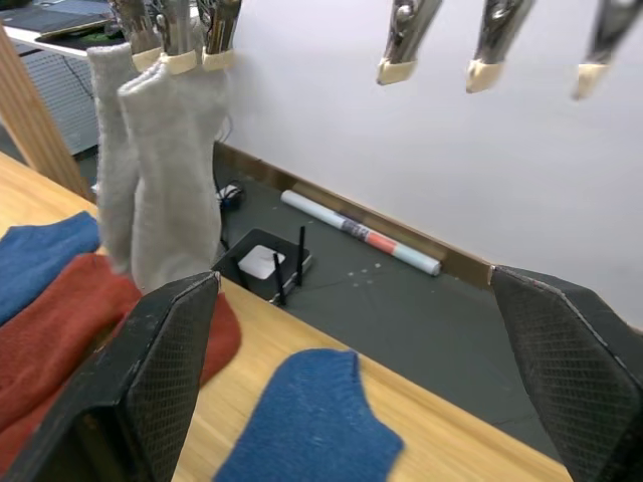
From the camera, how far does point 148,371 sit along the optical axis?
63mm

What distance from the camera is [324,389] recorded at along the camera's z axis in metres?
0.259

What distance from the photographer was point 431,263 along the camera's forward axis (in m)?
1.195

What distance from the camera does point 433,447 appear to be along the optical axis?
232mm

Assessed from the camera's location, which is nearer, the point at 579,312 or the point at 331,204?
the point at 579,312

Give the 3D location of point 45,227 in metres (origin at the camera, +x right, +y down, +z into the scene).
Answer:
(-0.269, -0.010, 0.378)

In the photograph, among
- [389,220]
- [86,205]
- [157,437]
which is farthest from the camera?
[389,220]

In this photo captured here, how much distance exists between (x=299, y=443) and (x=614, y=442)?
207 millimetres

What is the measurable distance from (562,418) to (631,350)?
20 mm

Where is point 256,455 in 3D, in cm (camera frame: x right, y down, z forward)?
(-3.8, 13.0, 23.2)

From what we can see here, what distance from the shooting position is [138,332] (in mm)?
68

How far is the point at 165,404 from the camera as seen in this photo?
0.068m

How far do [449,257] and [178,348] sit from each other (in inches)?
46.08

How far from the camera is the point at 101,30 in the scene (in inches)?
38.48

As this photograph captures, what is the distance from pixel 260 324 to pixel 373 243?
3.268ft

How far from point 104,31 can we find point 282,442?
43.03 inches

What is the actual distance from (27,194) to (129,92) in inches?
12.84

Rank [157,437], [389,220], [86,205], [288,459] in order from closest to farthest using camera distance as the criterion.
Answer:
[157,437] < [288,459] < [86,205] < [389,220]

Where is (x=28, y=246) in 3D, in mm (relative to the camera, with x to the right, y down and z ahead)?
(-274, 8, 363)

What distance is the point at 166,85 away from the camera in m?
0.198

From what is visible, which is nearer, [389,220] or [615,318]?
[615,318]

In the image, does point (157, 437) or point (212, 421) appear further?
point (212, 421)

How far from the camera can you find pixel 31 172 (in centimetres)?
45.0
